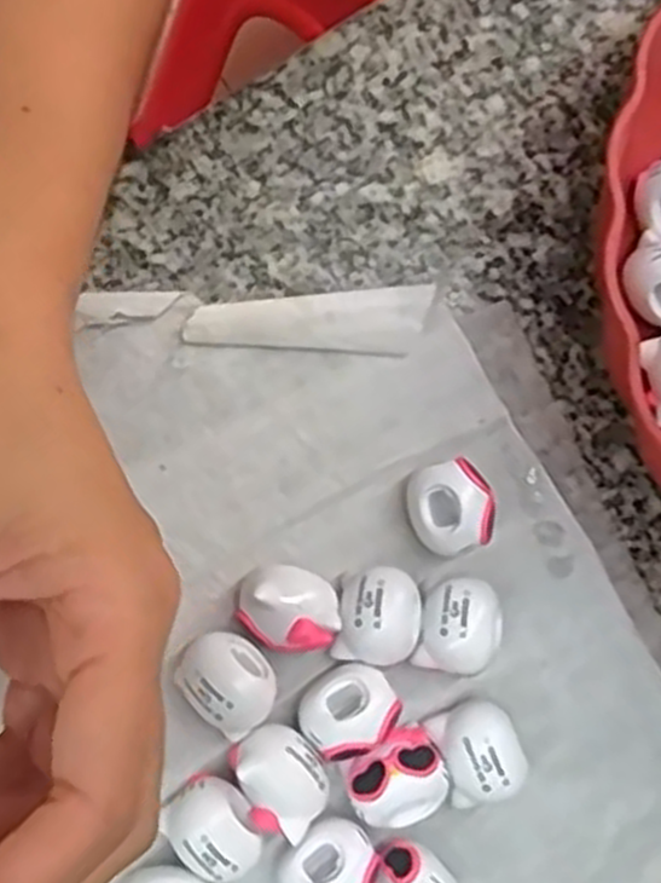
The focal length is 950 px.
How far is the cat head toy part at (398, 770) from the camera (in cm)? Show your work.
Edge pixels: (353, 811), (440, 753)
Real size ≈ 2.7 cm
Apparent size = √((440 - 353)² + (811 - 753)²) = 105 px
Depth = focal length × real size / apparent size = 950 × 2.7 / 105 = 24.4 cm
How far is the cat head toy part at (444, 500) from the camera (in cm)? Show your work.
Edge pixels: (452, 458), (452, 557)
Real size ≈ 2.7 cm
Apparent size = 557 - 458 = 99 px
Depth = focal length × real size / apparent size = 950 × 2.7 / 99 = 25.9 cm
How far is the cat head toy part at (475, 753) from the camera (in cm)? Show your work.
Edge pixels: (460, 702), (498, 802)
Real size ≈ 2.8 cm
Apparent size = √((498 - 460)² + (802 - 702)²) = 107 px
Depth = focal length × real size / apparent size = 950 × 2.8 / 107 = 24.9 cm
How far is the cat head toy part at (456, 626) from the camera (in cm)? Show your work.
Edge pixels: (458, 577), (458, 675)
Real size ≈ 2.6 cm
Apparent size = 675 - 577 = 98 px
Depth = focal length × real size / apparent size = 950 × 2.6 / 98 = 25.2 cm
